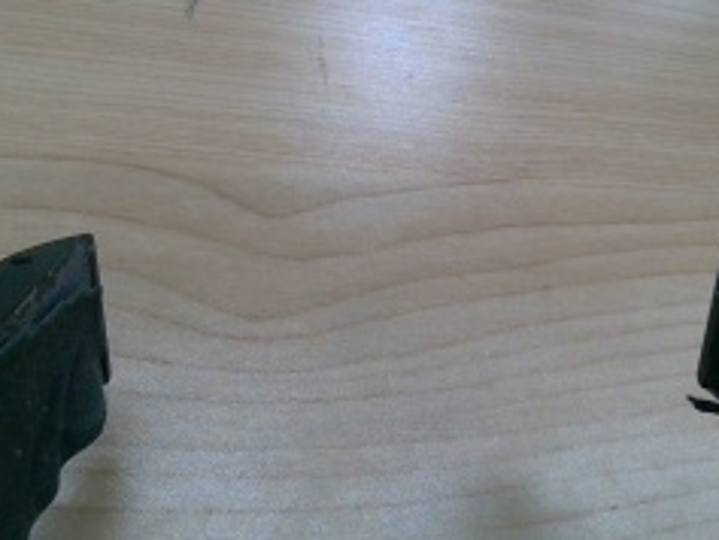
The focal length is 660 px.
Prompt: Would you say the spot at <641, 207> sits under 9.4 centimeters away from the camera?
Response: No

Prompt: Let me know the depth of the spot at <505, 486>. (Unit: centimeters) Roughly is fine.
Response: Maybe 11 centimeters.

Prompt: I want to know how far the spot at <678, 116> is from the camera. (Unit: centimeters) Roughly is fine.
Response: That's 19 centimeters.

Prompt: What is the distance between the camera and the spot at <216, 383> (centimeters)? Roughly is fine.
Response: The depth is 11 centimeters.

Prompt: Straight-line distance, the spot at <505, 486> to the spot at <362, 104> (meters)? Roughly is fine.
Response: Just about 0.09 meters.

